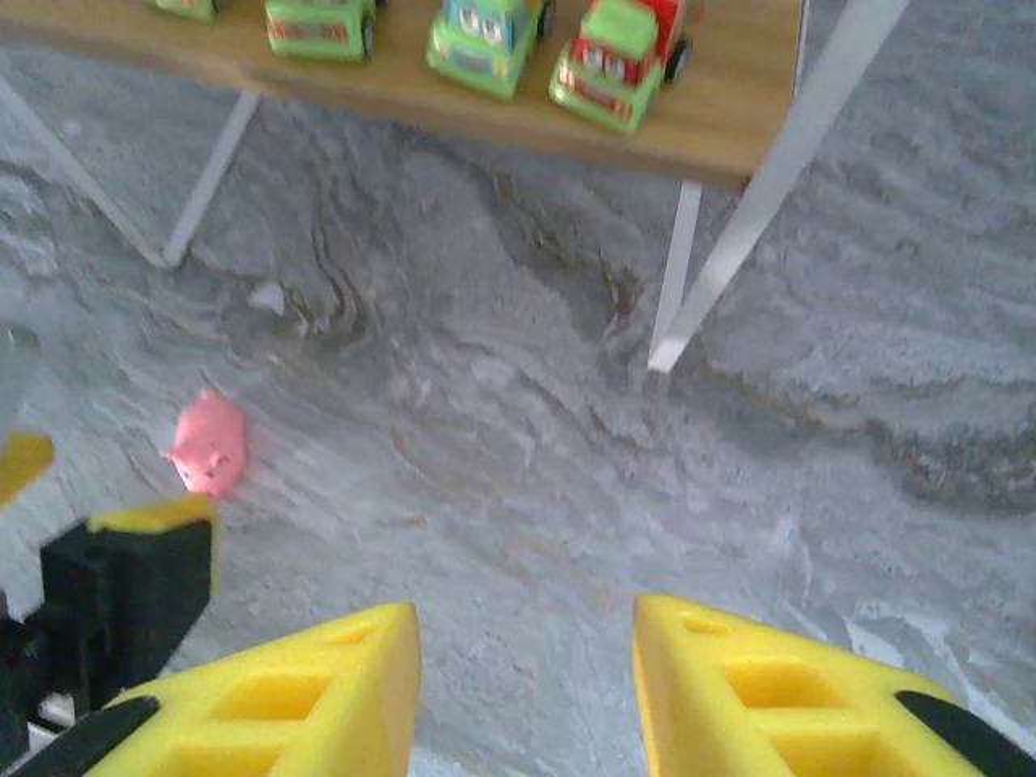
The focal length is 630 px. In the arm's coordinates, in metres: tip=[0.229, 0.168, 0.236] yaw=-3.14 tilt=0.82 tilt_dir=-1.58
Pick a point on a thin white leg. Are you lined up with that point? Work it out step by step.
Thin white leg: pixel (865, 25)
Going straight down, the gripper lands at: (524, 637)
Error right in the picture: about 0.078 m
Error up in the picture: about 0.124 m
Picture right, in the arm's axes = (cos(yaw), sin(yaw)) = (cos(-3.14), sin(-3.14)) = (-1.000, -0.002)
Picture up, in the arm's axes = (-sin(yaw), cos(yaw)) = (0.002, -1.000)
Move = error right * picture right + error up * picture up = 0.078 * (-1.000, -0.002) + 0.124 * (0.002, -1.000) = (-0.078, -0.124) m
New position = tip + move = (0.229, 0.168) + (-0.078, -0.124) = (0.151, 0.044) m
Length of the move = sqrt((-0.078)^2 + (-0.124)^2) = 0.146 m
Lined up (within 0.02 m)? 0.146 >= 0.02, so no
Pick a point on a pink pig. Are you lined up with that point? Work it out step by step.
Pink pig: pixel (211, 460)
Going straight down, the gripper lands at: (524, 637)
Error right in the picture: about -0.147 m
Error up in the picture: about 0.079 m
Picture right, in the arm's axes = (cos(yaw), sin(yaw)) = (cos(-3.14), sin(-3.14)) = (-1.000, -0.002)
Picture up, in the arm's axes = (-sin(yaw), cos(yaw)) = (0.002, -1.000)
Move = error right * picture right + error up * picture up = -0.147 * (-1.000, -0.002) + 0.079 * (0.002, -1.000) = (0.147, -0.079) m
New position = tip + move = (0.229, 0.168) + (0.147, -0.079) = (0.376, 0.089) m
Length of the move = sqrt(0.147^2 + (-0.079)^2) = 0.167 m
Lined up (within 0.02 m)? 0.167 >= 0.02, so no
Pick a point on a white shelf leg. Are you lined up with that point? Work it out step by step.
White shelf leg: pixel (49, 138)
Going straight down, the gripper lands at: (524, 637)
Error right in the picture: about -0.196 m
Error up in the picture: about 0.197 m
Picture right, in the arm's axes = (cos(yaw), sin(yaw)) = (cos(-3.14), sin(-3.14)) = (-1.000, -0.002)
Picture up, in the arm's axes = (-sin(yaw), cos(yaw)) = (0.002, -1.000)
Move = error right * picture right + error up * picture up = -0.196 * (-1.000, -0.002) + 0.197 * (0.002, -1.000) = (0.196, -0.197) m
New position = tip + move = (0.229, 0.168) + (0.196, -0.197) = (0.425, -0.029) m
Length of the move = sqrt(0.196^2 + (-0.197)^2) = 0.278 m
Lined up (within 0.02 m)? 0.278 >= 0.02, so no
